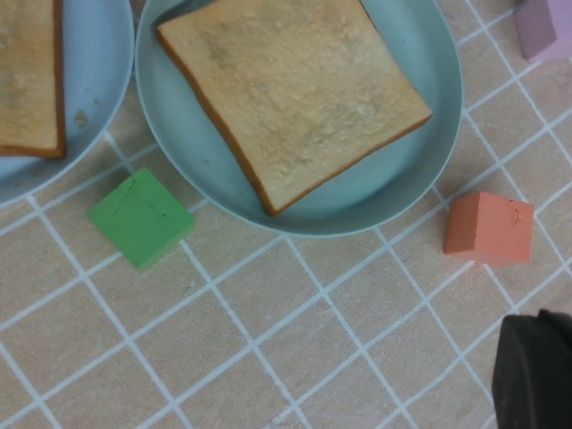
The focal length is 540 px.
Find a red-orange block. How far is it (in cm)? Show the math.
Position in the image: (490, 222)
Endpoints: (448, 223), (531, 235)
Apparent size = √((531 - 448)² + (235 - 223)²) = 84 px
True size ≈ 4.7 cm
Distance from the camera = focal length × true size / apparent size = 540 × 4.7 / 84 = 30.2 cm
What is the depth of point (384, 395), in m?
0.306
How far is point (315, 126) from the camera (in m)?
0.299
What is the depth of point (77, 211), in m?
0.276
